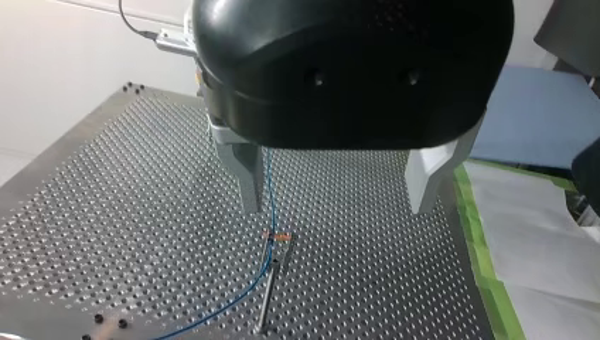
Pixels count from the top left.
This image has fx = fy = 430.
Work out how far the point at 293,193 is from the camera's viewpoint. In cm, please. Format: JSON
Answer:
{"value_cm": 82.1}
What is the depth value of the point at 176,170 (cm)? Format: JSON
Answer:
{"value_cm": 81.1}
What's the camera's distance to the point at 81,203 (cm)? Format: JSON
Answer:
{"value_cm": 69.0}
Compare the depth of the point at 47,193 and the point at 563,163. Which is farther? Format: JSON
Answer:
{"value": "point at 563,163"}
For this image, is the point at 85,210 less than 150 cm away from the camera? Format: JSON
Answer:
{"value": true}
